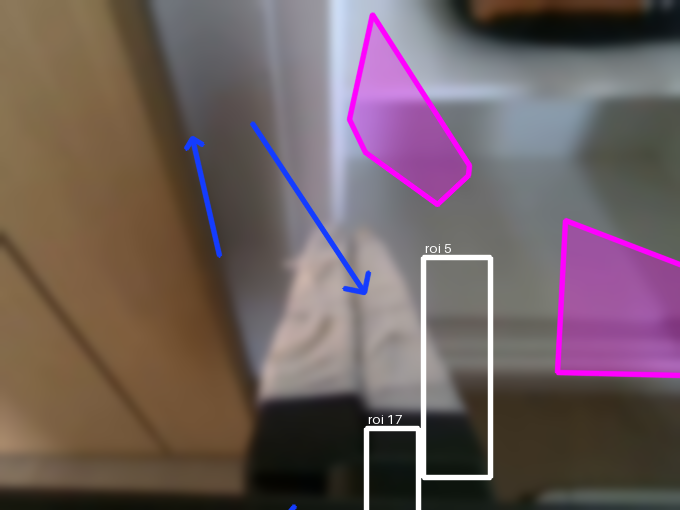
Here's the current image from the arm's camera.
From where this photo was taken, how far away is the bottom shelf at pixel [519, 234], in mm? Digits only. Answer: 1114
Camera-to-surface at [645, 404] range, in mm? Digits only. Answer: 922
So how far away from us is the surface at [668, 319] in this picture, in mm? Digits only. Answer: 961
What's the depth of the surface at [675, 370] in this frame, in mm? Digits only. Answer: 895
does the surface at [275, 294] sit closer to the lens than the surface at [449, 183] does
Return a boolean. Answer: True
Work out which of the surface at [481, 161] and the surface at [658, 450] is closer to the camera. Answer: surface at [658, 450]
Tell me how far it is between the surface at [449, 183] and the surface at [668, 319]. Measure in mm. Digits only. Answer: 543
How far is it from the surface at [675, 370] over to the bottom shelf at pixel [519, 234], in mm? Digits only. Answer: 392
